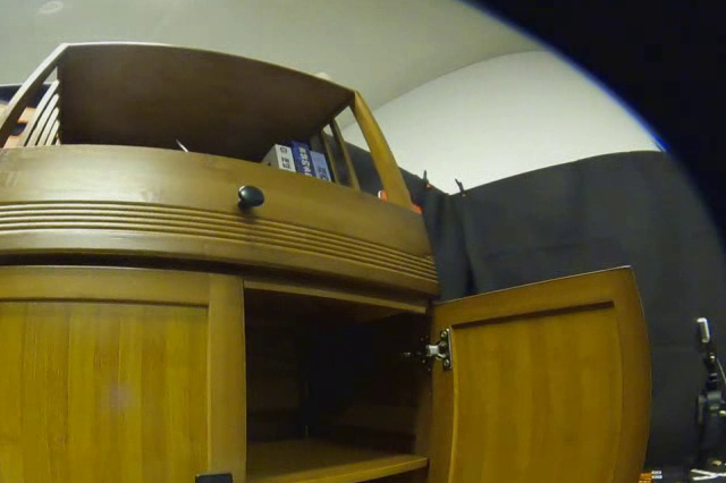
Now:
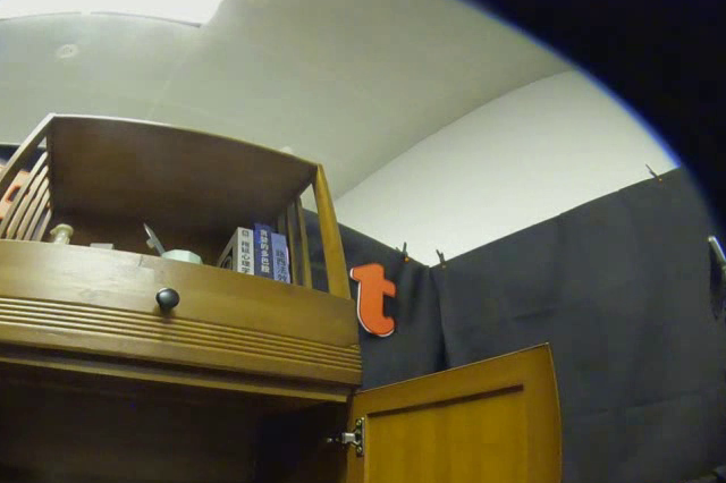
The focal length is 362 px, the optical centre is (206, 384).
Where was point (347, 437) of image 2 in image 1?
[430, 349]
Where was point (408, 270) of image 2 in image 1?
[431, 196]
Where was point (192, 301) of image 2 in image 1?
[270, 201]
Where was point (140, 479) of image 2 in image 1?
hidden
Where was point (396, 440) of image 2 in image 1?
[487, 352]
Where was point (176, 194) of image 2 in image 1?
[201, 115]
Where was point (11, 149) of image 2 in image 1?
[11, 89]
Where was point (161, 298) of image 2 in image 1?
[243, 196]
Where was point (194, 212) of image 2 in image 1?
[220, 135]
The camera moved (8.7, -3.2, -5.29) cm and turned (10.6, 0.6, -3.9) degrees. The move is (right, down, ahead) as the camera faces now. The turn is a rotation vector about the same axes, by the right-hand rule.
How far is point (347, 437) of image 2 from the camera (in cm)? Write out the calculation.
Same point in image 1: (430, 349)
Lens distortion: too large to triangulate
Estimated depth ≈ 42.8 cm
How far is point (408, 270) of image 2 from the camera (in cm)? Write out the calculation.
Same point in image 1: (431, 196)
Lens distortion: too large to triangulate
Estimated depth ≈ 104.9 cm
